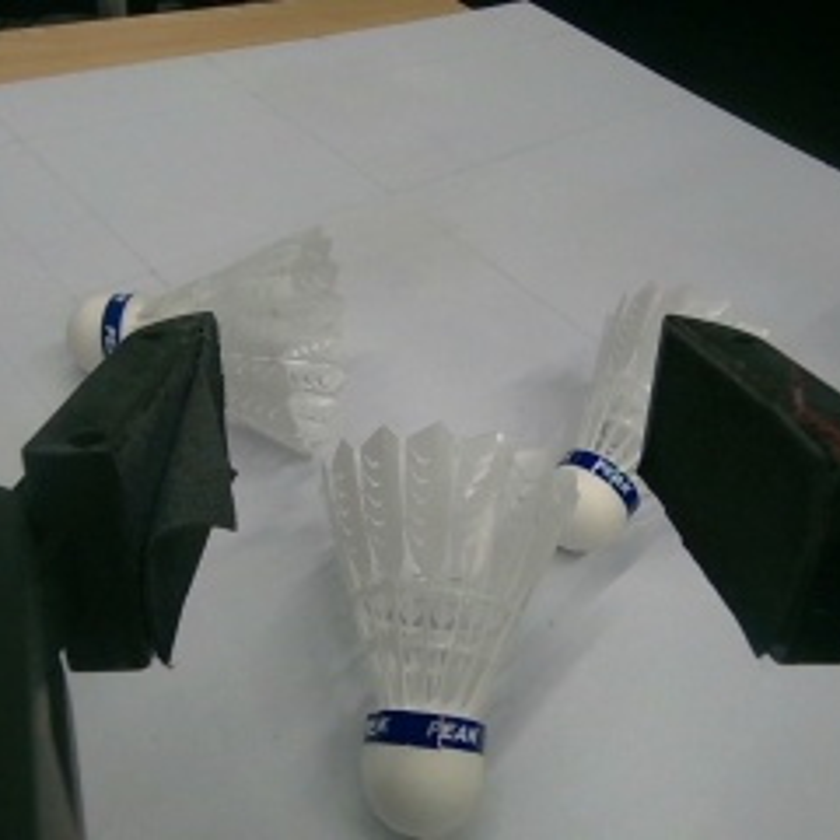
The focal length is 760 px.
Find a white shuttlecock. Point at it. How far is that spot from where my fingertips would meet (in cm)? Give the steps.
Where the fingertips would meet: pixel (433, 388), depth ≈ 10.8 cm
White shuttlecock: pixel (446, 505), depth ≈ 16.1 cm
Forward = object depth − fingertip depth = 16.1 − 10.8 = 5.3 cm
Right of the fingertips ≈ 0.5 cm
Down from the fingertips ≈ 2.2 cm
Distance = √(forward² + right² + down²) = √(5.3² + 0.5² + 2.2²) = 5.8 cm
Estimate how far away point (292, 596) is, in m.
0.194
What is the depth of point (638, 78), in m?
0.508
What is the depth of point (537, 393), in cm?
26.7
